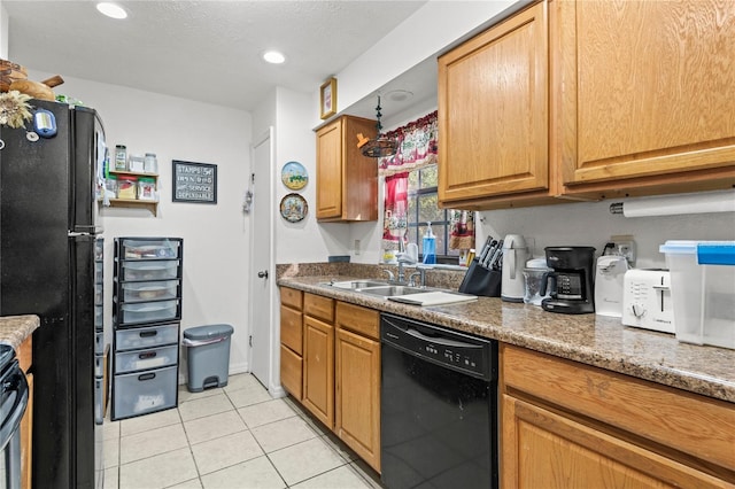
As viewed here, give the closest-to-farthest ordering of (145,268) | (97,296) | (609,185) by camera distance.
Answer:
(609,185)
(97,296)
(145,268)

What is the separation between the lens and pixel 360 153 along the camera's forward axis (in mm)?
2887

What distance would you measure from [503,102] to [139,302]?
271 cm

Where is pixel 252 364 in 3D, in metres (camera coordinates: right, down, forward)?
(-1.09, 1.14, 3.44)

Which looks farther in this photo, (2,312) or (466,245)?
(466,245)

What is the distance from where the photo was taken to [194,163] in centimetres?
326

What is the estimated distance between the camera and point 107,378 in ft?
8.62

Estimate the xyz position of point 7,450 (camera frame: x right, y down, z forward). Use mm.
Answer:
(-991, 567, 998)

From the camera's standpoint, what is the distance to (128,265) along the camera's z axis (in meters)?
2.61

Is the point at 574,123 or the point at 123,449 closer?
the point at 574,123

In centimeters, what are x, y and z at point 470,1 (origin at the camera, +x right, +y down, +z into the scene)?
(48, -113, 169)

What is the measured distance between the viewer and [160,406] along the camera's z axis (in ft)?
8.79

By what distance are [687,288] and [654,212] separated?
0.42m

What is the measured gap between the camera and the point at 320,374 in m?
2.30

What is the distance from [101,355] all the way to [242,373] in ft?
6.01

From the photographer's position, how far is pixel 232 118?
11.4 ft

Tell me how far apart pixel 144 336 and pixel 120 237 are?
0.86 metres

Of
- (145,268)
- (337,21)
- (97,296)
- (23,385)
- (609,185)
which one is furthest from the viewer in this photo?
(145,268)

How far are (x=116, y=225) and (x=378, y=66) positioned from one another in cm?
241

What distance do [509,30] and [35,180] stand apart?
2016 mm

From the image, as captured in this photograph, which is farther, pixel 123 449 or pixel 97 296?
pixel 123 449

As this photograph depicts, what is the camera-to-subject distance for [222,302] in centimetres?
342

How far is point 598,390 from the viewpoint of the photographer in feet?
3.09
